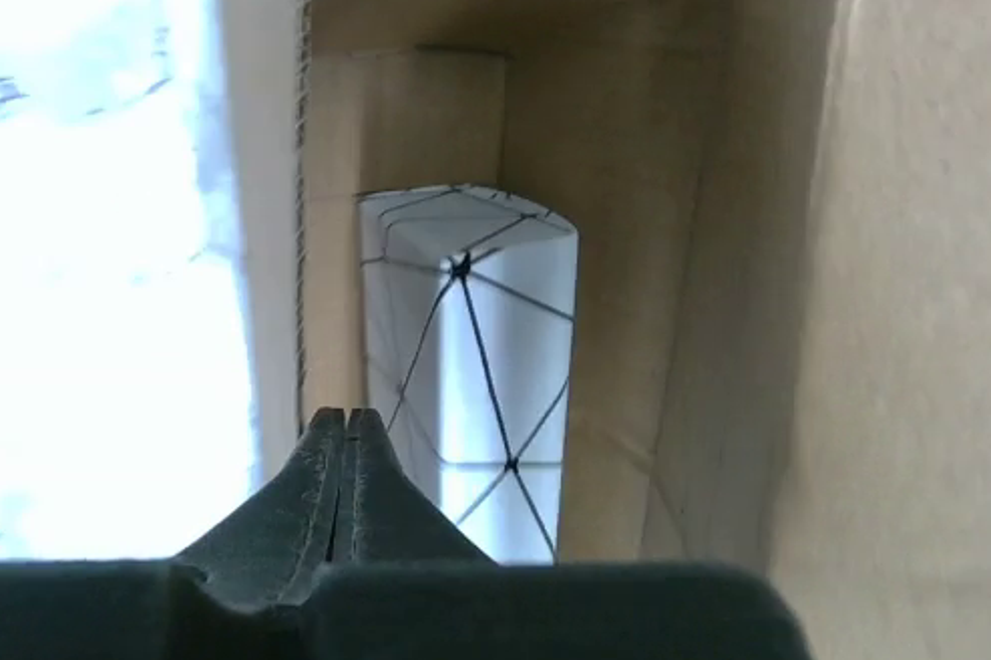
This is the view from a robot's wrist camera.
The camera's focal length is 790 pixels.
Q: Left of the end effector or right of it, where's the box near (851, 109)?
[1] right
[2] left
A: 1
